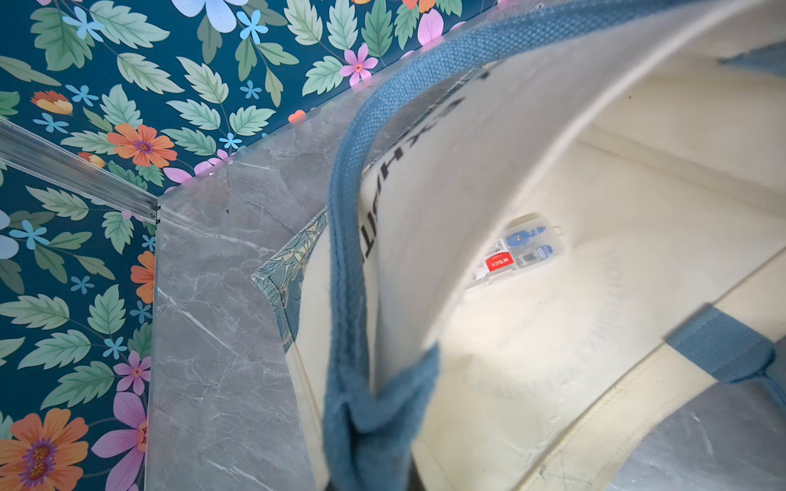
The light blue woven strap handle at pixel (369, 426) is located 1.0 in from the end effector's fingertips.
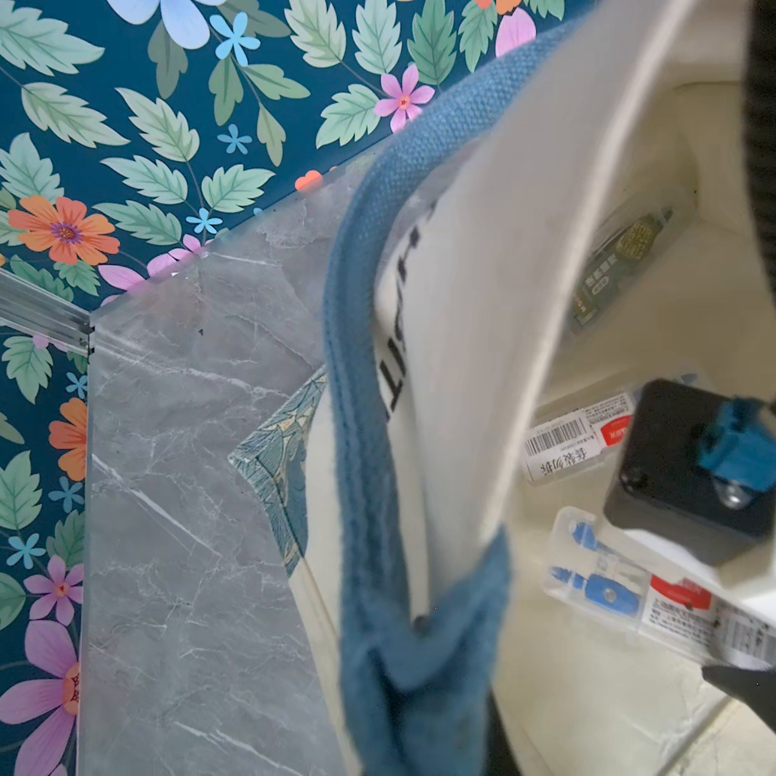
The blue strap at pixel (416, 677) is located 1.3 in from the end effector's fingertips.
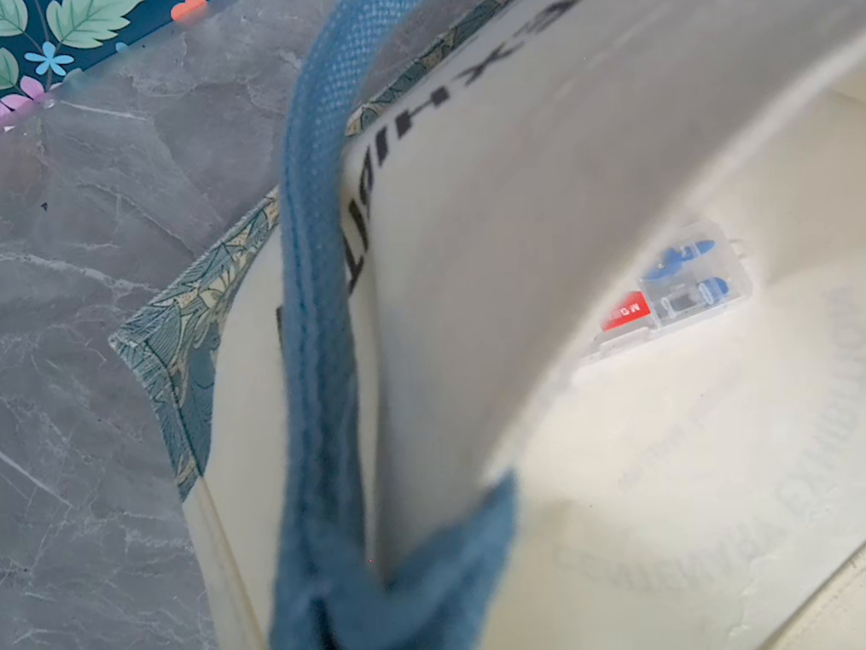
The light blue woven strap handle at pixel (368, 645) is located 0.8 in from the end effector's fingertips.
